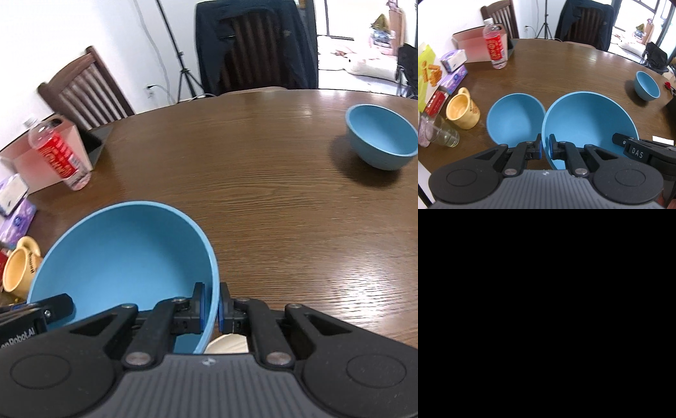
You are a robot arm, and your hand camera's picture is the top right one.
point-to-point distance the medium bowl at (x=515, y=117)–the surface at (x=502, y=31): 37.7 centimetres
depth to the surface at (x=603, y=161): 6.5 centimetres
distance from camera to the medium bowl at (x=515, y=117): 34.1 centimetres
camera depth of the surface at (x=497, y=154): 7.6 centimetres
